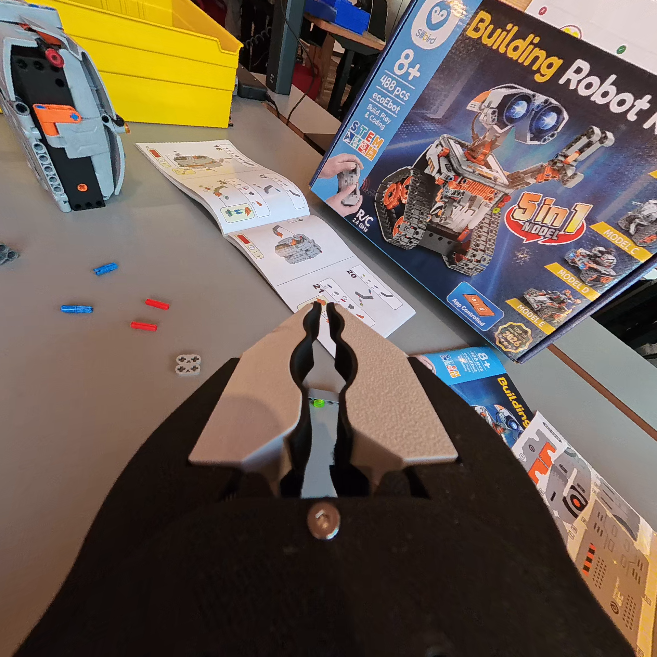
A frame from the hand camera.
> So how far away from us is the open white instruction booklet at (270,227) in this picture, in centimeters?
30.5 centimeters, roughly.
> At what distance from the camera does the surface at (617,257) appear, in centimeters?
23.0 centimeters.
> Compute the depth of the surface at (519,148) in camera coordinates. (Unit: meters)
Around 0.248 meters.
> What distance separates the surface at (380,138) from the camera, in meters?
Its depth is about 0.303 meters.
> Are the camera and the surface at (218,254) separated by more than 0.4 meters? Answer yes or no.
no
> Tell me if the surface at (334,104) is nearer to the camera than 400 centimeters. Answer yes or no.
yes
